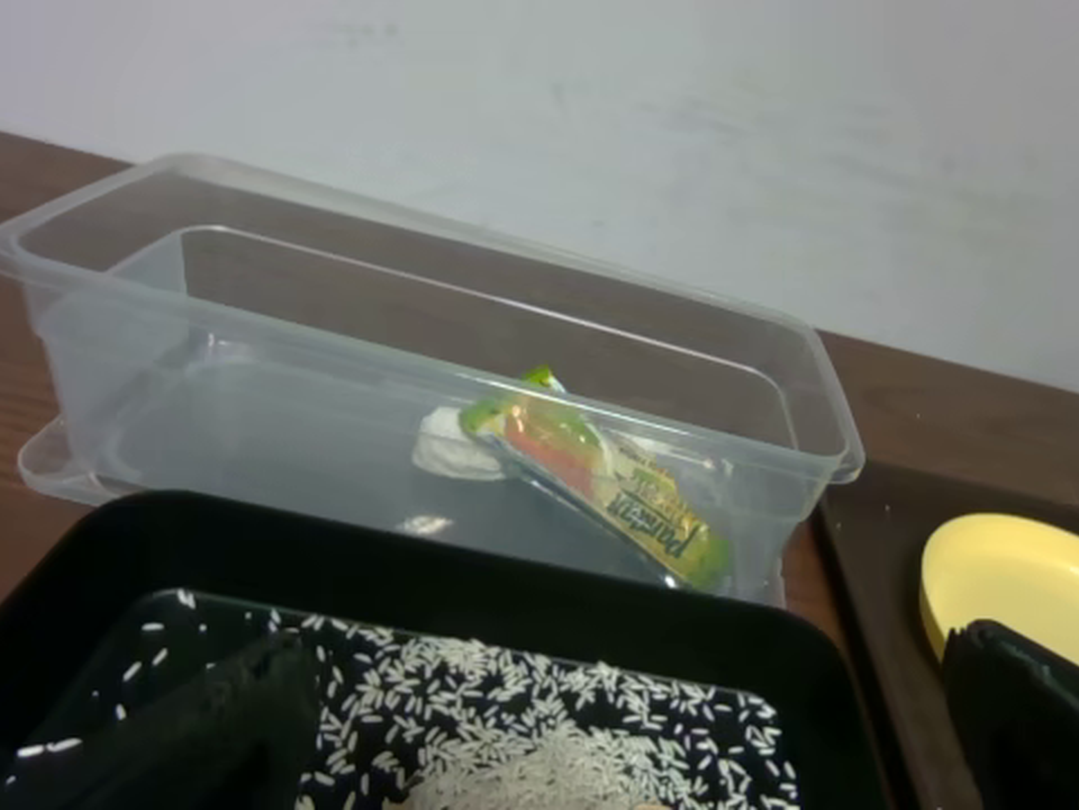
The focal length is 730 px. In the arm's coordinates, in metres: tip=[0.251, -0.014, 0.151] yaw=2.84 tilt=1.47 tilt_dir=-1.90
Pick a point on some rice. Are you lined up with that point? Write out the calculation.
Rice: at (554, 721)
Where the gripper would land if it went straight down: below the image
Offset right in the image ≈ 0.021 m
Offset up in the image ≈ 0.099 m
Image right, in the arm's axes = (cos(yaw), sin(yaw)) = (cos(2.84), sin(2.84)) = (-0.955, 0.297)
Image up, in the arm's axes = (-sin(yaw), cos(yaw)) = (-0.297, -0.955)
Move = offset right × image right + offset up × image up = 0.021 × (-0.955, 0.297) + 0.099 × (-0.297, -0.955) = (-0.049, -0.088) m
Target = tip + move = (0.251, -0.014) + (-0.049, -0.088) = (0.202, -0.102) m
Length of the move = √((-0.049)² + (-0.088)²) = 0.101 m
Lined up (within 0.02 m)? 0.101 ≥ 0.02, so no
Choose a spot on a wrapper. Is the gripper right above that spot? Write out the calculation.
Wrapper: at (601, 460)
Where the gripper would land if it went straight down: below the image
Offset right in the image ≈ 0.014 m
Offset up in the image ≈ 0.153 m
Image right, in the arm's axes = (cos(yaw), sin(yaw)) = (cos(2.84), sin(2.84)) = (-0.955, 0.297)
Image up, in the arm's axes = (-sin(yaw), cos(yaw)) = (-0.297, -0.955)
Move = offset right × image right + offset up × image up = 0.014 × (-0.955, 0.297) + 0.153 × (-0.297, -0.955) = (-0.059, -0.142) m
Target = tip + move = (0.251, -0.014) + (-0.059, -0.142) = (0.192, -0.156) m
Length of the move = √((-0.059)² + (-0.142)²) = 0.154 m
Lined up (within 0.02 m)? 0.154 ≥ 0.02, so no
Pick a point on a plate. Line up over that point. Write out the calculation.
Plate: at (1071, 619)
Where the gripper would land if it went straight down: below the image
Offset right in the image ≈ 0.290 m
Offset up in the image ≈ 0.204 m
Image right, in the arm's axes = (cos(yaw), sin(yaw)) = (cos(2.84), sin(2.84)) = (-0.955, 0.297)
Image up, in the arm's axes = (-sin(yaw), cos(yaw)) = (-0.297, -0.955)
Move = offset right × image right + offset up × image up = 0.290 × (-0.955, 0.297) + 0.204 × (-0.297, -0.955) = (-0.338, -0.109) m
Target = tip + move = (0.251, -0.014) + (-0.338, -0.109) = (-0.087, -0.123) m
Length of the move = √((-0.338)² + (-0.109)²) = 0.355 m
Already lined up (within 0.02 m)? 0.355 ≥ 0.02, so no
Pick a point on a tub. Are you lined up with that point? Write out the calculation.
Tub: at (239, 338)
Where the gripper would land if it went straight down: below the image
Offset right in the image ≈ -0.113 m
Offset up in the image ≈ 0.152 m
Image right, in the arm's axes = (cos(yaw), sin(yaw)) = (cos(2.84), sin(2.84)) = (-0.955, 0.297)
Image up, in the arm's axes = (-sin(yaw), cos(yaw)) = (-0.297, -0.955)
Move = offset right × image right + offset up × image up = -0.113 × (-0.955, 0.297) + 0.152 × (-0.297, -0.955) = (0.063, -0.179) m
Target = tip + move = (0.251, -0.014) + (0.063, -0.179) = (0.314, -0.193) m
Length of the move = √(0.063² + (-0.179)²) = 0.190 m
Lined up (within 0.02 m)? 0.190 ≥ 0.02, so no
